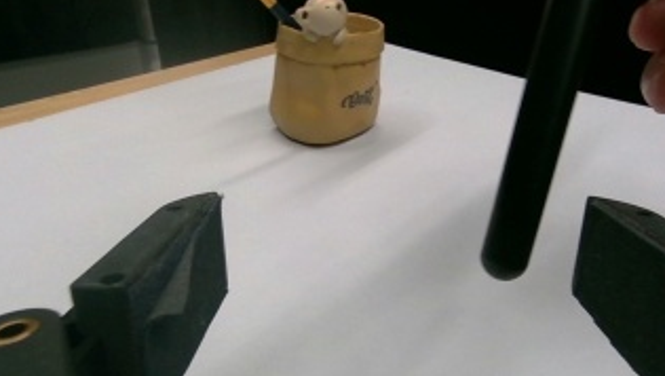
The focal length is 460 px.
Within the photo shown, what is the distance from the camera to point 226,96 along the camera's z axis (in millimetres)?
421

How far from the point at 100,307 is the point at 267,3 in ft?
0.90

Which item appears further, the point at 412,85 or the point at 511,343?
the point at 412,85

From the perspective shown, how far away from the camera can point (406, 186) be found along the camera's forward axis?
0.29m

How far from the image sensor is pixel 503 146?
345 mm

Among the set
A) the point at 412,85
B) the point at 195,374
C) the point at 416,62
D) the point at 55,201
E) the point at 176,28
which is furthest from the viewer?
the point at 176,28

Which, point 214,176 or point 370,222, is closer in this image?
point 370,222

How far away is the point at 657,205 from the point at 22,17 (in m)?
1.74

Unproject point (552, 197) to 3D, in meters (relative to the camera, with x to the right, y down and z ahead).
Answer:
(0.142, 0.006, 0.288)

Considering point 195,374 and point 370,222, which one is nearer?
point 195,374

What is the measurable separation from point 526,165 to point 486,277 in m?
0.14

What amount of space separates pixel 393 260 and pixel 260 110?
21.3cm

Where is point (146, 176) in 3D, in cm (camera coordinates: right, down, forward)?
(-11.8, -0.7, 29.8)

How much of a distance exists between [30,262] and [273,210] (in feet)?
0.40

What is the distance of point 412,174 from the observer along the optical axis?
307mm

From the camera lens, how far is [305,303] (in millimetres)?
207

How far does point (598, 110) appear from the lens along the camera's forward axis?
16.27 inches

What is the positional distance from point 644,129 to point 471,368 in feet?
1.04

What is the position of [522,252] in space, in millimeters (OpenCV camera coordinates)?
(44, 15, 104)

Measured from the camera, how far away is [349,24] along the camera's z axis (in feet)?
1.16

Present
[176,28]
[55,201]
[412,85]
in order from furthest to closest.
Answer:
[176,28] → [412,85] → [55,201]

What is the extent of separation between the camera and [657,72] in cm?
14.3

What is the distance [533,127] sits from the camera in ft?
0.33
